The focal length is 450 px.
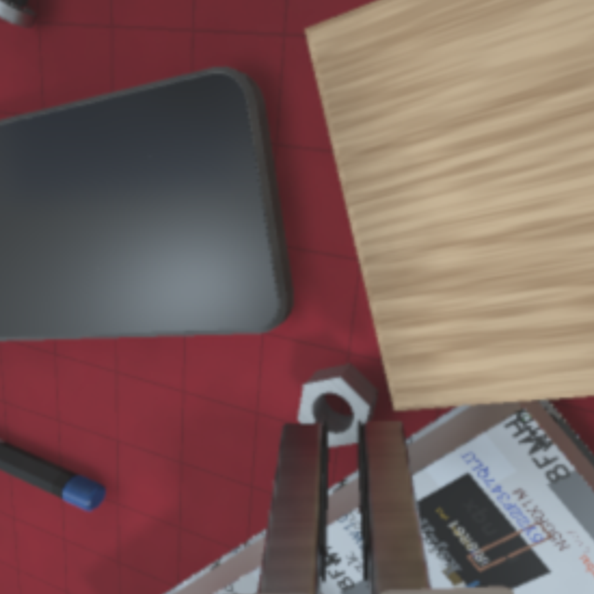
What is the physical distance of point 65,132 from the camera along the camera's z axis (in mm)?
144

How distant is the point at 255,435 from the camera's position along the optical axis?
0.153 meters

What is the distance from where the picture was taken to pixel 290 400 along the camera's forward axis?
144 millimetres

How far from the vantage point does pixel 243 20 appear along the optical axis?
0.395ft

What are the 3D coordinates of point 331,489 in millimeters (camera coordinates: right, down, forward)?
(13, 60, 144)

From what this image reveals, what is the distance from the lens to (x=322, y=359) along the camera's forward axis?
0.136 m

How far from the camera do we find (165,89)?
0.126 metres

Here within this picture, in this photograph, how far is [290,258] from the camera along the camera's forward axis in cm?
13.2

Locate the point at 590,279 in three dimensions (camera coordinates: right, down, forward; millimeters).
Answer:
(37, -2, 52)

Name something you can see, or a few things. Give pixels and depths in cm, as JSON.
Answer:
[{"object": "phone", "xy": [102, 217], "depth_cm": 14.6}, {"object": "nut", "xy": [348, 387], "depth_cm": 12.3}]

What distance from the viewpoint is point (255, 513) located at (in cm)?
16.1
